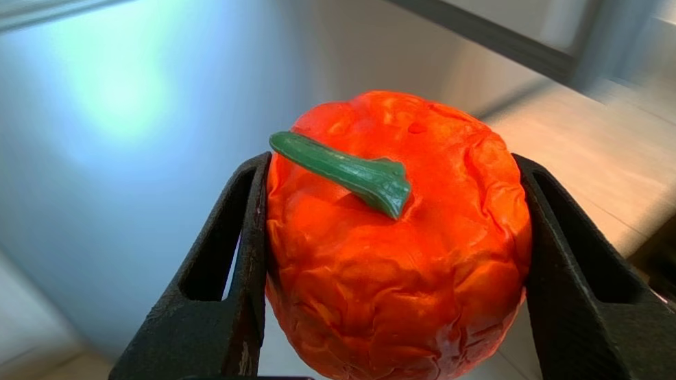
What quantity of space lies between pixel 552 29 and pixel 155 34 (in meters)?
0.553

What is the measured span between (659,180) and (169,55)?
1.451m

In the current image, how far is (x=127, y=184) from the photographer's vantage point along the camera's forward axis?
777mm

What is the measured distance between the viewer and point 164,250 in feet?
2.992

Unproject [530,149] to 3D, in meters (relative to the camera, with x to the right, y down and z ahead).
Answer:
(0.642, -0.137, 1.451)

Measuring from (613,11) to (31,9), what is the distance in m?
0.507

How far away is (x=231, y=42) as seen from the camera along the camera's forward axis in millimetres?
734

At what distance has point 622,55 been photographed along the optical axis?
331mm

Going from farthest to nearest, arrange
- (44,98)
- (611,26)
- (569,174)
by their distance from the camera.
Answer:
1. (569,174)
2. (44,98)
3. (611,26)

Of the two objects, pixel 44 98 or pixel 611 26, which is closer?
pixel 611 26

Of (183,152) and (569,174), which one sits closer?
(183,152)

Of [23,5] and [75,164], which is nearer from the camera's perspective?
[23,5]

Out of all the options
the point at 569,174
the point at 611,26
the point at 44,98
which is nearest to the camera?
the point at 611,26

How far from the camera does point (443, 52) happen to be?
116.3cm

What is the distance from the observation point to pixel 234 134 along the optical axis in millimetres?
843

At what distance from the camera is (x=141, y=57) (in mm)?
668

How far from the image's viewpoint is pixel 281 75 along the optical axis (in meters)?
0.827

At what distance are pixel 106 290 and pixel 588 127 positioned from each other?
1552mm

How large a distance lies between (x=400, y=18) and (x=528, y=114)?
83.6cm

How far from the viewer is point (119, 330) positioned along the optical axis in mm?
980

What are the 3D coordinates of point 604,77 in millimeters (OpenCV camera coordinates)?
(215, -91, 345)

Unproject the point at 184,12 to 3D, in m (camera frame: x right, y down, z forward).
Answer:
(-0.231, -0.269, 0.662)

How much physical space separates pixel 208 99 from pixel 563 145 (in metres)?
1.222
